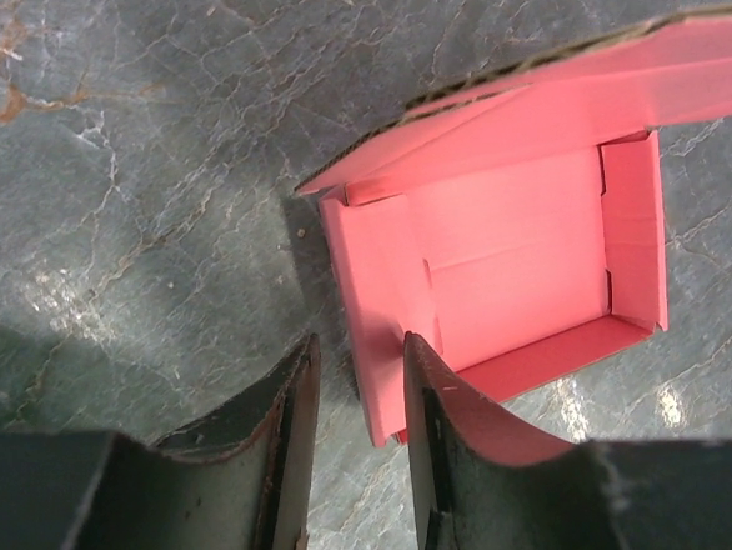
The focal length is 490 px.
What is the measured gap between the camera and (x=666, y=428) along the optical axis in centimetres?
25.1

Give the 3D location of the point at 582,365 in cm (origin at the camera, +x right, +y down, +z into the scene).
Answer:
(8.5, 3.6, 19.1)

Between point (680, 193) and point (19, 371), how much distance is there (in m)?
0.271

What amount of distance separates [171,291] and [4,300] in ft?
0.144

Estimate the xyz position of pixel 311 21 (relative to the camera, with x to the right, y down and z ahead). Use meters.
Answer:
(-0.017, -0.080, 0.155)

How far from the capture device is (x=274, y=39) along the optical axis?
0.498ft

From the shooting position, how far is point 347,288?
0.146 m

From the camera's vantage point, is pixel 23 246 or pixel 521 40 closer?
pixel 23 246

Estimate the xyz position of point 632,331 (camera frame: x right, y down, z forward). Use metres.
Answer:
(0.112, 0.024, 0.204)

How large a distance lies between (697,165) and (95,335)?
262 millimetres

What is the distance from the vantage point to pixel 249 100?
0.152 m

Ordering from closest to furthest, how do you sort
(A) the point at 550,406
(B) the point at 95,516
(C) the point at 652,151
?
(B) the point at 95,516, (C) the point at 652,151, (A) the point at 550,406

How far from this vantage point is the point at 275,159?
0.157 metres

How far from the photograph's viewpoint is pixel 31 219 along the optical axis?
13.5cm

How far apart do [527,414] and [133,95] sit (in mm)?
192

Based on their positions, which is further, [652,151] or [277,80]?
[652,151]

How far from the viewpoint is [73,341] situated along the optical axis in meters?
0.143

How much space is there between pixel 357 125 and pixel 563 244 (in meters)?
0.100

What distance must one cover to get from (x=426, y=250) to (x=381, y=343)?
4.6 cm

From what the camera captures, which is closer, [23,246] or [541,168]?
[23,246]

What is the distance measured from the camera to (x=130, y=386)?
0.496ft

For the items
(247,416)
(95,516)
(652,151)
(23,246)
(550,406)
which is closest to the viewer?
(95,516)

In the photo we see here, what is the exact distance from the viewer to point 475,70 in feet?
0.585
